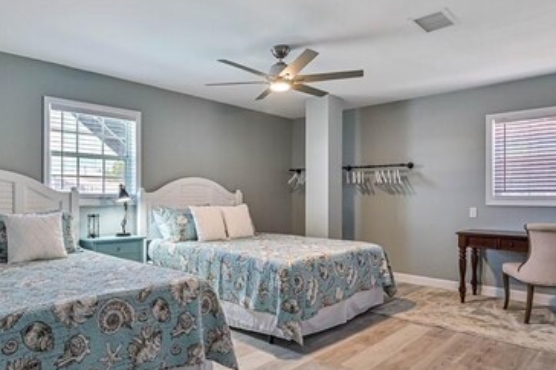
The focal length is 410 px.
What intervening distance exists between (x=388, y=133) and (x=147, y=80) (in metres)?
3.41

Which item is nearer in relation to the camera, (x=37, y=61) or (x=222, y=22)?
(x=222, y=22)

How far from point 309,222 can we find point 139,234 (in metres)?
2.32

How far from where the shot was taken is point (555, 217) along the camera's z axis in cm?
481

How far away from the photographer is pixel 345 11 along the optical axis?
308 cm

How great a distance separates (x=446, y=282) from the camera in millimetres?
5474

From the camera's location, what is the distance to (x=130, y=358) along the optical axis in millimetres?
2080

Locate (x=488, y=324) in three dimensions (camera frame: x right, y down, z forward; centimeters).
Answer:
(193, 132, 400)

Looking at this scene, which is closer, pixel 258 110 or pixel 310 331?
pixel 310 331

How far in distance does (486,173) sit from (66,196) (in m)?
4.83

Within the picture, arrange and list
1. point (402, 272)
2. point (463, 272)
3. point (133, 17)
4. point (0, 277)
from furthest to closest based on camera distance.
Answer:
point (402, 272)
point (463, 272)
point (133, 17)
point (0, 277)

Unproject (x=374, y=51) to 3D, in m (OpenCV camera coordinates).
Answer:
(0.86, -1.22, 3.92)

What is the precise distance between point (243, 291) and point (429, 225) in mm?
3150

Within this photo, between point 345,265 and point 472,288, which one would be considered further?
point 472,288

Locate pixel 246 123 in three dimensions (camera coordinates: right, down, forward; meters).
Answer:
(-0.52, -0.94, 6.25)

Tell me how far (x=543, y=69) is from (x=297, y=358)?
399 cm

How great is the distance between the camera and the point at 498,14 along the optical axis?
127 inches

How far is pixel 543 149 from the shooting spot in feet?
16.1

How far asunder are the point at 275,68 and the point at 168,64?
126 cm

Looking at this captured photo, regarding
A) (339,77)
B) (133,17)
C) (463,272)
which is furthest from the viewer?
(463,272)

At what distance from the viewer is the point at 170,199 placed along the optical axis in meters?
4.95

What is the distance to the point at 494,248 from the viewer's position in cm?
466

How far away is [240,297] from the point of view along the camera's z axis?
355 centimetres
